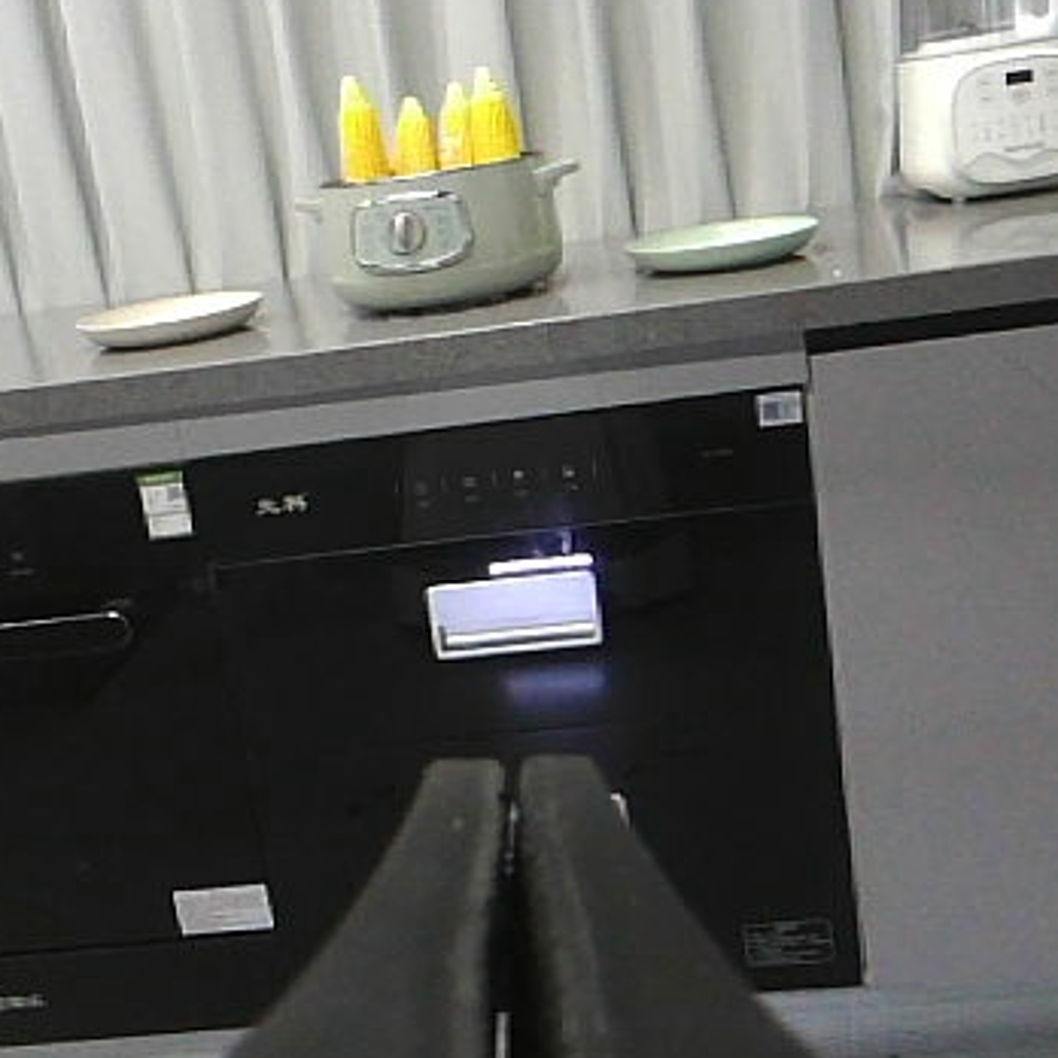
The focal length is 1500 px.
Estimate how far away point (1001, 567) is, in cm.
139.8
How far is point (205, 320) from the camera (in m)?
1.54
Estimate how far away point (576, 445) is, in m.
1.40
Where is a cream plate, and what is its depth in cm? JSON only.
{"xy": [193, 314], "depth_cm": 155.6}
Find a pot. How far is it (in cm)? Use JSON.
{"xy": [463, 235], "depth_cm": 145.9}
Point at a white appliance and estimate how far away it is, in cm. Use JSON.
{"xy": [995, 101], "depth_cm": 167.6}
